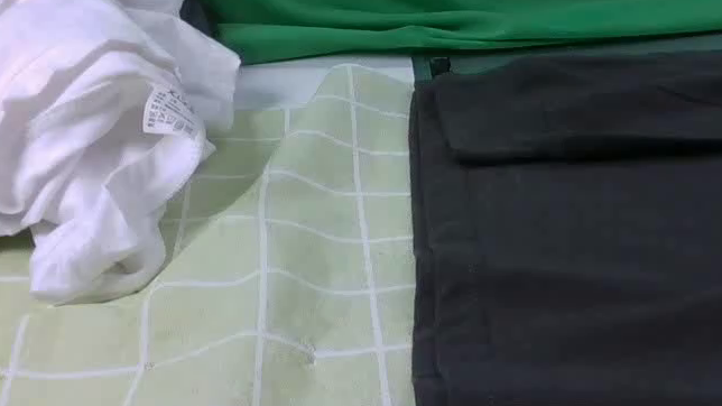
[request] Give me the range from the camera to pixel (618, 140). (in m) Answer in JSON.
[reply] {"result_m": 0.520}
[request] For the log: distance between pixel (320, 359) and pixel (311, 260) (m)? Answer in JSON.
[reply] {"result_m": 0.068}
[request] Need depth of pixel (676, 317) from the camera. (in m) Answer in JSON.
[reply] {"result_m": 0.377}
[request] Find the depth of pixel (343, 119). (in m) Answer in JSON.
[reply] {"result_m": 0.565}
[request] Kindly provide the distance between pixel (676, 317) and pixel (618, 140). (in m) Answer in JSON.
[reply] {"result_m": 0.162}
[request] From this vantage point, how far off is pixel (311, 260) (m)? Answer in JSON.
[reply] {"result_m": 0.445}
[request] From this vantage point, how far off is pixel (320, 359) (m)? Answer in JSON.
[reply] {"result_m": 0.387}
